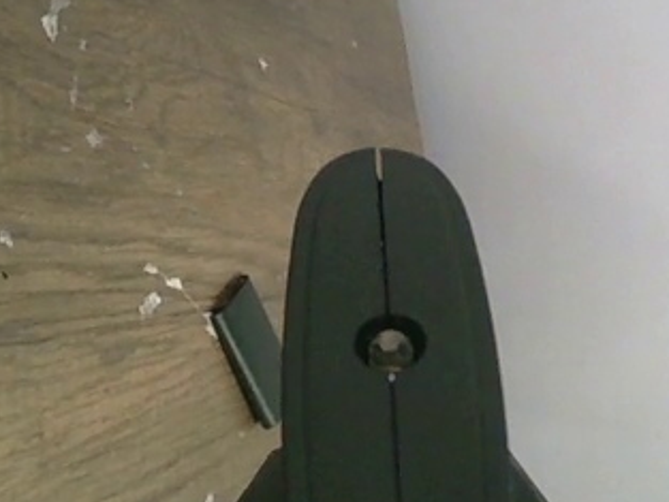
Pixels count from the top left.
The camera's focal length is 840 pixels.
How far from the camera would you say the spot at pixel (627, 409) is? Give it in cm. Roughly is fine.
Roughly 76 cm.

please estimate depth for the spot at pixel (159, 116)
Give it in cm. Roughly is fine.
Roughly 36 cm.

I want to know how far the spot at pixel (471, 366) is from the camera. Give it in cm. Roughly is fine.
Roughly 6 cm.

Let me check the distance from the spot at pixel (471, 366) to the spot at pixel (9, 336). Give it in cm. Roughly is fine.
Roughly 23 cm.

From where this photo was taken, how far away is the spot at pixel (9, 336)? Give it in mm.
Roughly 263 mm.

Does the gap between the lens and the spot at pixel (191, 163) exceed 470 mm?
No.

